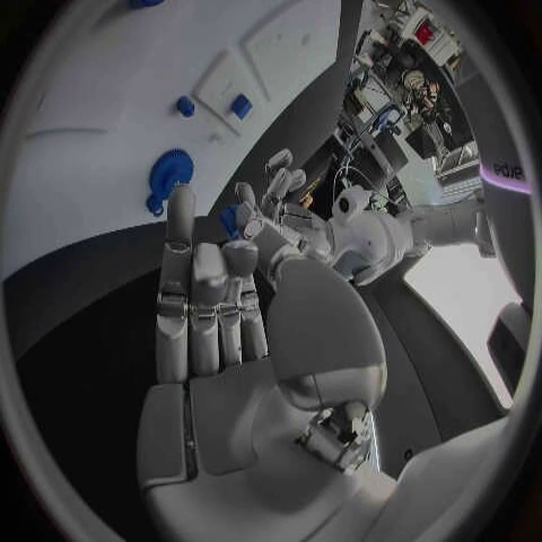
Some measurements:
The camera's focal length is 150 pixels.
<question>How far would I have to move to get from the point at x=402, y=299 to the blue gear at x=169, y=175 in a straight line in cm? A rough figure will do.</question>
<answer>248 centimetres.</answer>
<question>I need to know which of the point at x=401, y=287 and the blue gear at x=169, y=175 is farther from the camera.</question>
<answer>The point at x=401, y=287.</answer>
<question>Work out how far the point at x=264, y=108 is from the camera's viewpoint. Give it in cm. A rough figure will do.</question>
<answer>19 centimetres.</answer>
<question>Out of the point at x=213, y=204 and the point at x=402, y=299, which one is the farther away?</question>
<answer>The point at x=402, y=299.</answer>
